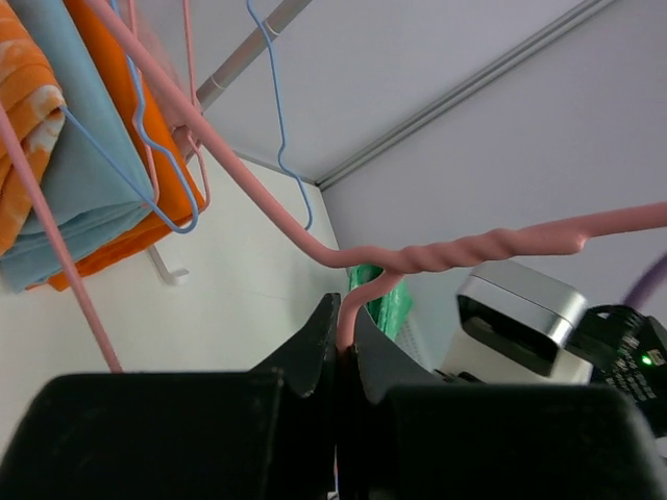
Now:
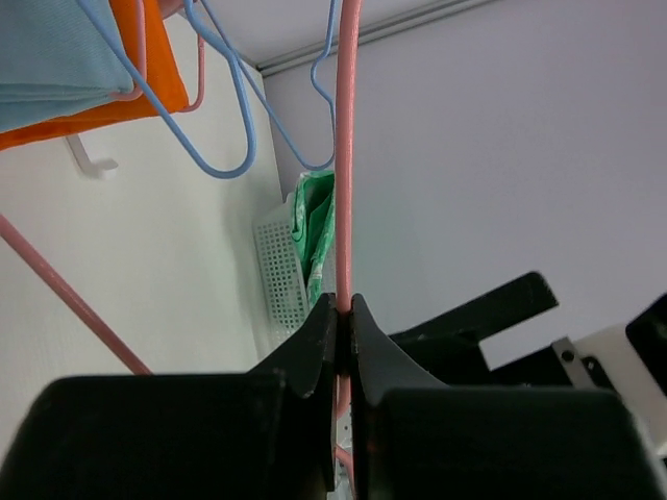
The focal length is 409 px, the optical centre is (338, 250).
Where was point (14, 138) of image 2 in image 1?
[109, 258]
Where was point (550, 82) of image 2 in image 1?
[578, 125]
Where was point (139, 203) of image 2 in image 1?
[210, 301]
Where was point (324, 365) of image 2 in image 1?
on the gripper
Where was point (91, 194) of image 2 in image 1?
[170, 297]
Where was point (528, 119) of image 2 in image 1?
[566, 163]
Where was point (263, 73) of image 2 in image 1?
[320, 187]
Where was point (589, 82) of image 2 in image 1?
[618, 114]
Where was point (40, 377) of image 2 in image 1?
hidden
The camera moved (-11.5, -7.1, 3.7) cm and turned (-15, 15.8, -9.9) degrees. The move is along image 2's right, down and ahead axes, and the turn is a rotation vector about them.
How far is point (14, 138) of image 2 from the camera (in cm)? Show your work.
Same point in image 1: (109, 258)
Lens distortion: small
Without the rotation = (109, 258) rotated by (15, -15.8, 9.9) degrees = (-76, 73)
Shift in x = -76 − 14 = -90 px
Pixels from centre = -76 − 338 = -414 px
Depth = (focal length × move right − pixels from centre × move ahead) / shift = (409 × (-11.5) − (-414) × 3.7) / (-90) = (-4703.5 − (-1531.8)) / (-90) = -3171.7 / (-90) = 35.2 cm
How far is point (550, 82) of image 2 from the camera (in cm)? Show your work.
Same point in image 1: (578, 125)
Lens distortion: small
Without the rotation = (578, 125) rotated by (15, -15.8, 9.9) degrees = (486, 55)
Shift in x = 486 − 550 = -64 px
Pixels from centre = 486 − 338 = 148 px
Depth = (focal length × move right − pixels from centre × move ahead) / shift = (409 × (-11.5) − 148 × 3.7) / (-64) = (-4703.5 − 547.6) / (-64) = -5251.1 / (-64) = 82.0 cm
